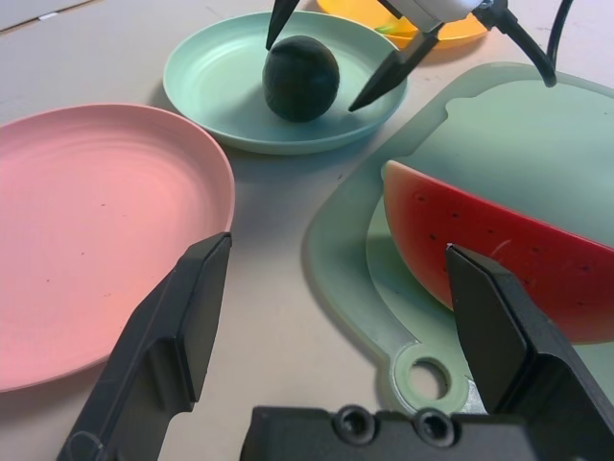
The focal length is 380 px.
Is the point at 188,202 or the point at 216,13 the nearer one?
the point at 188,202

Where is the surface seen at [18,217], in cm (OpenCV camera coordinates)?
(-19.0, -1.0, 24.7)

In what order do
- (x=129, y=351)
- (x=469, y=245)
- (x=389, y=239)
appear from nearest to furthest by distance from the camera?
(x=129, y=351) → (x=469, y=245) → (x=389, y=239)

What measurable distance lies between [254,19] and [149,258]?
0.27 metres

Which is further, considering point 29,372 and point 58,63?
point 58,63

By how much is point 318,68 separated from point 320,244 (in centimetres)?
12.9

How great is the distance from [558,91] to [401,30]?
15.8cm

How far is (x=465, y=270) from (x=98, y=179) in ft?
0.84

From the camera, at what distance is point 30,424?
0.18 metres

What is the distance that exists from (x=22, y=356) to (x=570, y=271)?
0.840 ft

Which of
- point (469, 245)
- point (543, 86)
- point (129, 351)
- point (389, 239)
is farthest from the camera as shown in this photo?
point (543, 86)

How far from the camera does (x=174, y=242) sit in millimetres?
237

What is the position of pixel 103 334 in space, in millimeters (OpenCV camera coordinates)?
(-108, 54, 199)

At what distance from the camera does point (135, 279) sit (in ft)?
0.73

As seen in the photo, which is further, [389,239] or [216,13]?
[216,13]

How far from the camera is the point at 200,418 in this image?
180 mm

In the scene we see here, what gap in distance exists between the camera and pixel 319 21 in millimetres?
365

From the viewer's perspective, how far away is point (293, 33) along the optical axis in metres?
0.37

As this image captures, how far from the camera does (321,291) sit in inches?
8.58

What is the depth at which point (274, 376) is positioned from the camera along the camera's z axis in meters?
0.19

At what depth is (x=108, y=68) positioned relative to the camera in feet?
1.16

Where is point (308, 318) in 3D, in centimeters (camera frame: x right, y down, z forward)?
(0.1, 4.7, 20.9)

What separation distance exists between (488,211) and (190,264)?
127 millimetres
